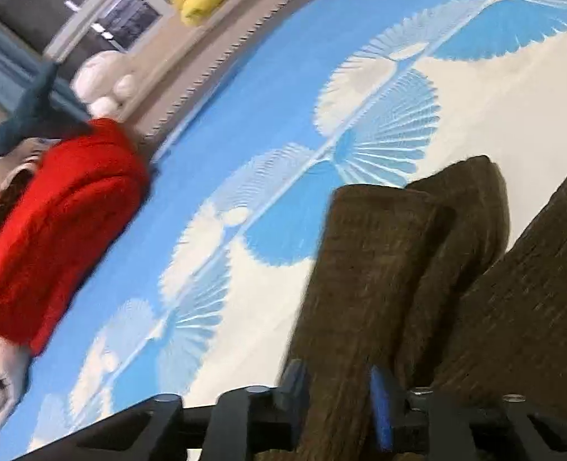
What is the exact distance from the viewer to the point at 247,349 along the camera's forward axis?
0.351 metres

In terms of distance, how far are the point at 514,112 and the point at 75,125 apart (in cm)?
100.1

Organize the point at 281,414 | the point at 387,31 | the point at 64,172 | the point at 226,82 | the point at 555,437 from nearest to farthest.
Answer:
the point at 555,437, the point at 281,414, the point at 387,31, the point at 64,172, the point at 226,82

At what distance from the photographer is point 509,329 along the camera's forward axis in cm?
17.9

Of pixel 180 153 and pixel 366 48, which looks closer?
pixel 366 48

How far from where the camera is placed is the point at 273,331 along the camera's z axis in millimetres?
340

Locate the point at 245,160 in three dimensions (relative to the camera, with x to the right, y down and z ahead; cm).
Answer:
(-5.7, -10.1, 60.4)

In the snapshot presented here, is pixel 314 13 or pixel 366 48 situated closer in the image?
pixel 366 48

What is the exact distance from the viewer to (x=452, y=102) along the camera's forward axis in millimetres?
347

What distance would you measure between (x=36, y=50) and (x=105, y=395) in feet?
6.673

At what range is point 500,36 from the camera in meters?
0.350

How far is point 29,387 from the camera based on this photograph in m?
0.887

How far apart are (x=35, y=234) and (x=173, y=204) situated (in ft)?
1.188

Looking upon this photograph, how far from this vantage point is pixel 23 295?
2.825 feet

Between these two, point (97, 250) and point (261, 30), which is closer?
point (97, 250)

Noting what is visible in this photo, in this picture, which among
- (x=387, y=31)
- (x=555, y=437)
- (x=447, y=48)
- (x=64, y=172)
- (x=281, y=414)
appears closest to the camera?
(x=555, y=437)

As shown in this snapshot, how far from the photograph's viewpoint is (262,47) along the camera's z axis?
0.982 metres

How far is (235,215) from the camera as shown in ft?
1.697

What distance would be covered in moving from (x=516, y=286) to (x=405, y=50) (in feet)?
1.244

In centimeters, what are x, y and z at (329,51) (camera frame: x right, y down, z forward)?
(6.7, -29.2, 63.6)

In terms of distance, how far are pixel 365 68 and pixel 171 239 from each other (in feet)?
1.241

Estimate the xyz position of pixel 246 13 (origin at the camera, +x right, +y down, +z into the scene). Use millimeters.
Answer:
(-137, -688, 1200)

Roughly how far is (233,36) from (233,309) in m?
1.075
